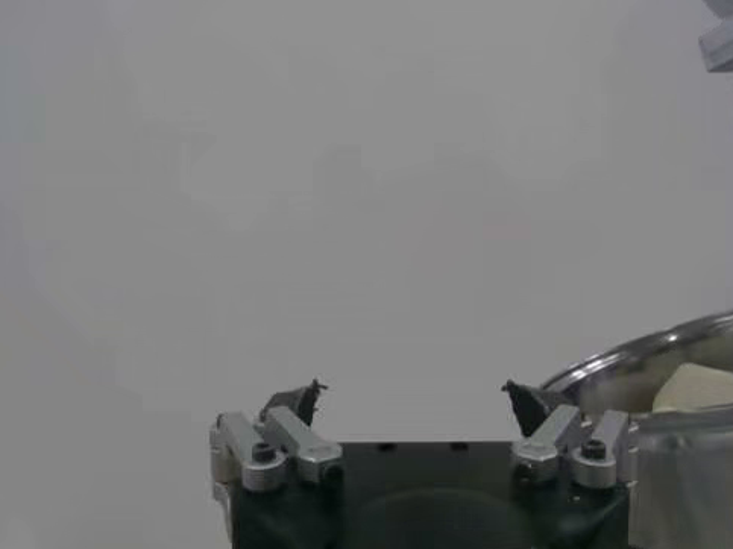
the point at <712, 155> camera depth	62.8 cm
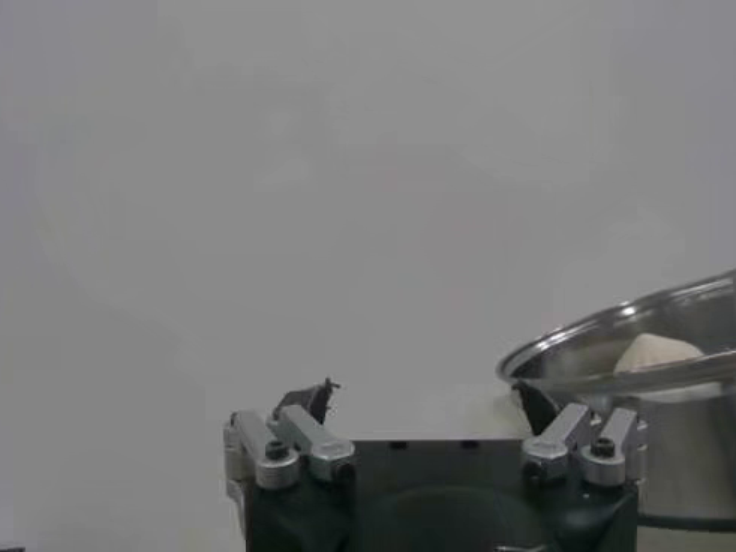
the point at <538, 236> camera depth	61.8 cm
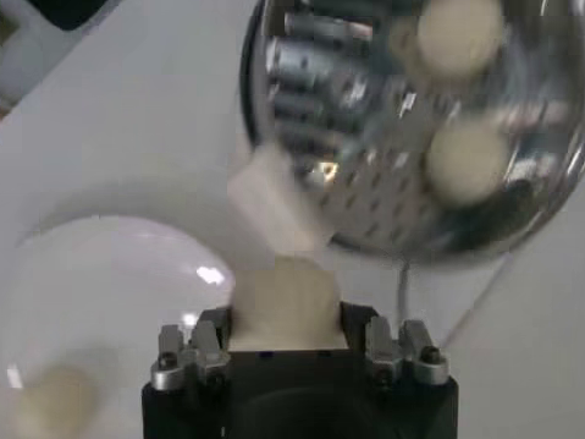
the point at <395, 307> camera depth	55.3 cm
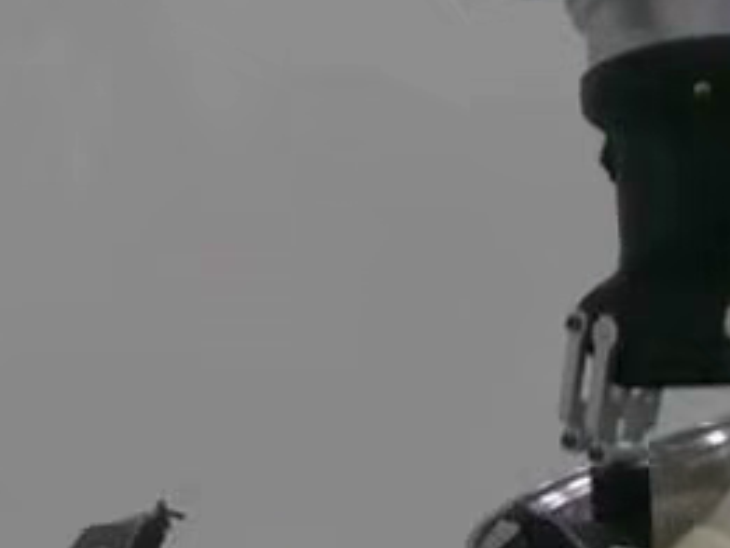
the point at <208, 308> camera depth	59.8 cm
